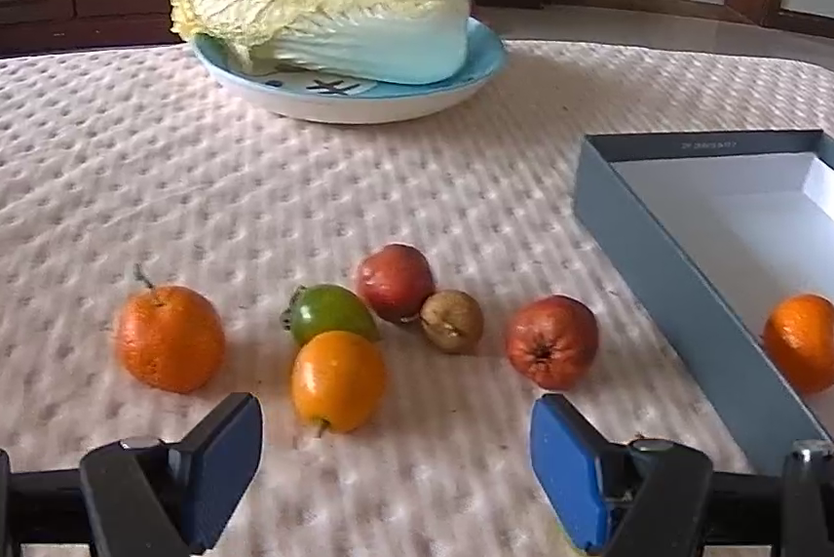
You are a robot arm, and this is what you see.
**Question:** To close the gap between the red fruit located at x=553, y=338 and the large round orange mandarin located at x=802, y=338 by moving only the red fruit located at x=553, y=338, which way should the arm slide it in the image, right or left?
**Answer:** Right.

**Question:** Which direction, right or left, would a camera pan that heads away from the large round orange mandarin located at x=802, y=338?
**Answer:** Left.

